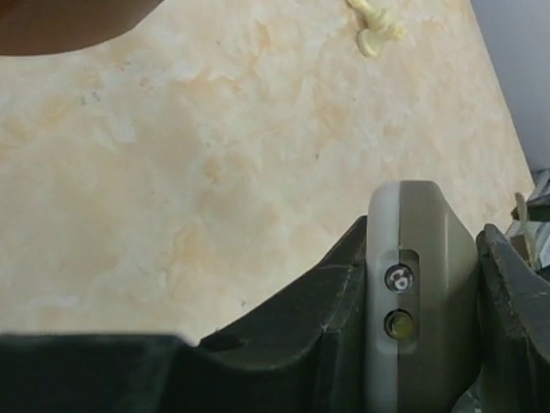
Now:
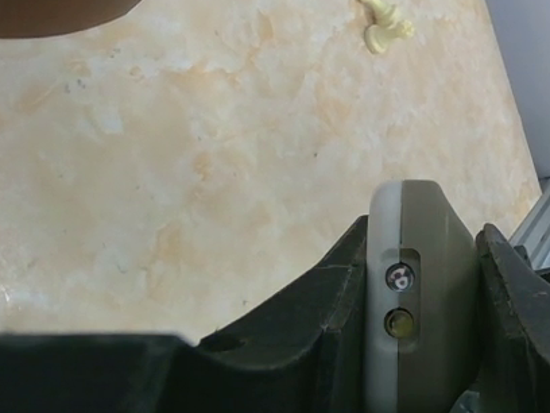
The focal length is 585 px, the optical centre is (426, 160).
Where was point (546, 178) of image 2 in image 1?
[538, 172]
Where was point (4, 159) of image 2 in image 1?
[30, 170]
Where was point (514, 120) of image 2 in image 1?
[504, 117]
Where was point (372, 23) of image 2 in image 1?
[364, 27]
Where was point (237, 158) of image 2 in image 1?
[244, 162]
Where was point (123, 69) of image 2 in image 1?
[133, 81]
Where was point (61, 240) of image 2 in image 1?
[86, 245]
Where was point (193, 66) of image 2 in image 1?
[198, 76]
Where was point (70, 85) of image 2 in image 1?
[86, 98]
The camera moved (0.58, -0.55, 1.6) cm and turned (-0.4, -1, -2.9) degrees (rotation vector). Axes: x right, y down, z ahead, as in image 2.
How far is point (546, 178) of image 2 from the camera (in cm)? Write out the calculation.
Same point in image 1: (538, 172)
Lens distortion: small
Without the rotation = (538, 172) rotated by (0.4, 1, 2.9) degrees = (548, 174)
Shift in y = 174 − 178 = -4 px, too small to triangulate
Estimated depth ≈ 85.8 cm
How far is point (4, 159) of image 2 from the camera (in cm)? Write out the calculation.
Same point in image 1: (30, 170)
Lens distortion: too large to triangulate
Estimated depth ≈ 23.5 cm
